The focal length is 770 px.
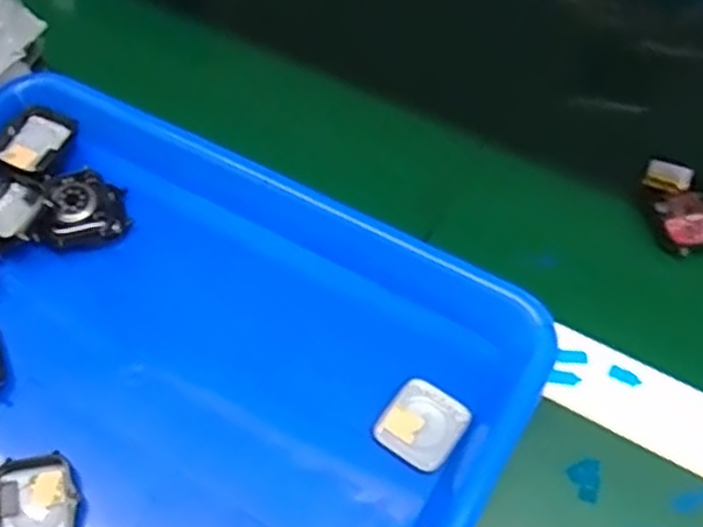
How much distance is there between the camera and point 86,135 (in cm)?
41.9

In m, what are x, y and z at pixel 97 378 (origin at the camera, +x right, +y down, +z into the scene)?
(-0.138, 0.062, 0.394)

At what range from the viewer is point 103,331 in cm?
39.6

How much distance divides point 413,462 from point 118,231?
19.4 cm

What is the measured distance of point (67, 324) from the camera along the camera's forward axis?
1.280ft

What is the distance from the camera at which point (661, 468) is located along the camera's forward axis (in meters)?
0.373

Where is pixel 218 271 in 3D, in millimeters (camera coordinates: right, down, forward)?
(-74, 5, 412)

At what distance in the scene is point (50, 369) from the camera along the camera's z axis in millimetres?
383

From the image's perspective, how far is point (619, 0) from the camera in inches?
34.15

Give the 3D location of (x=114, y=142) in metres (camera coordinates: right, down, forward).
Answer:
(-0.131, -0.065, 0.413)

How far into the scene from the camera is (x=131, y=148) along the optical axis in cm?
41.1

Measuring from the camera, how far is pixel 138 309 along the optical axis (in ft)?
1.327

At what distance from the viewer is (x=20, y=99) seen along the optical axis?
1.386 ft
